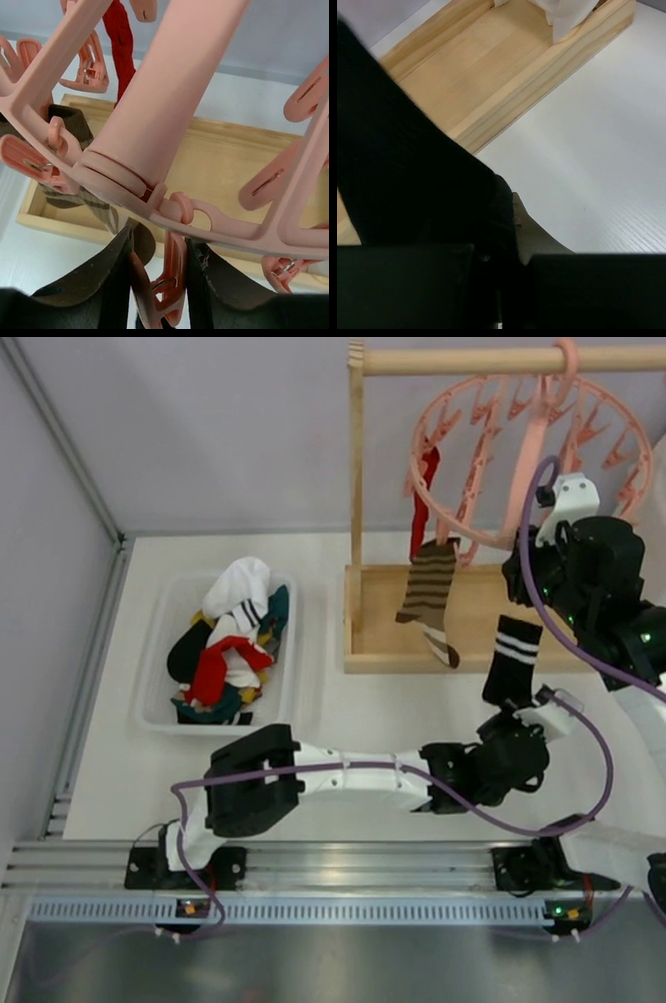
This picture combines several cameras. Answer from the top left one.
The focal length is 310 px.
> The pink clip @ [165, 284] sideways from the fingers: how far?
It comes to 3 millimetres right.
